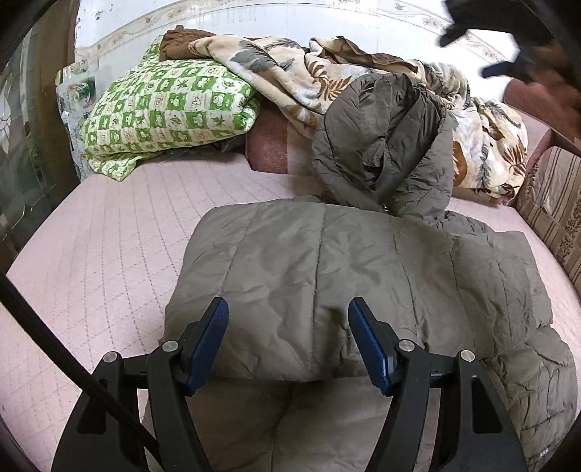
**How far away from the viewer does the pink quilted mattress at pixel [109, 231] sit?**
11.1 in

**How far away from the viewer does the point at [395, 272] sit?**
6.3 in

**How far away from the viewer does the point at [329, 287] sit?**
5.9 in

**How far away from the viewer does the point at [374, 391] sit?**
4.9 in

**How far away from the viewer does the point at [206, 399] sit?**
4.6 in

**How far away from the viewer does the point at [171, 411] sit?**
1.6 in

